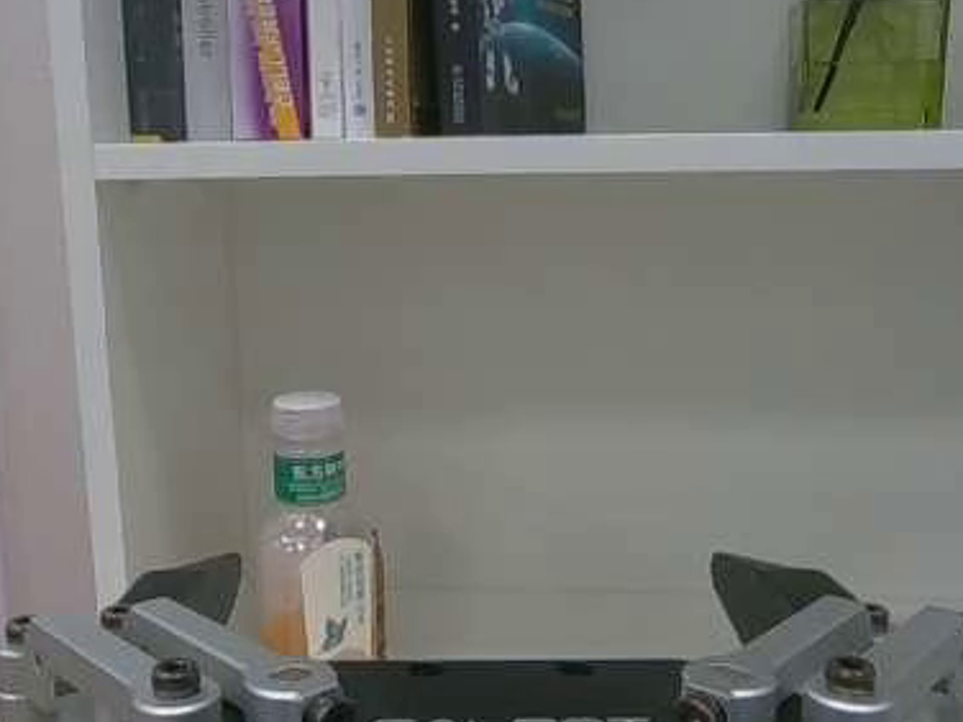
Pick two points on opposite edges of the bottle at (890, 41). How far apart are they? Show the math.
Physical size ≈ 9.2 cm
Endpoints: (800, 36), (945, 45)
Size in pixels = √((945 - 800)² + (45 - 36)²) = 145 px
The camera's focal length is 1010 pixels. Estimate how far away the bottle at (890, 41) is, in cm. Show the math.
Distance = focal length · physical size / size in pixels = 1010 · 9.2 / 145 = 64.1 cm
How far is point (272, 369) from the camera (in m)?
0.771
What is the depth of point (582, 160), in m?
0.354
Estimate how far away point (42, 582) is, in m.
0.831
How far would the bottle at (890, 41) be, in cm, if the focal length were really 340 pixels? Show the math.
Distance = focal length · physical size / size in pixels = 340 · 9.2 / 145 = 21.6 cm
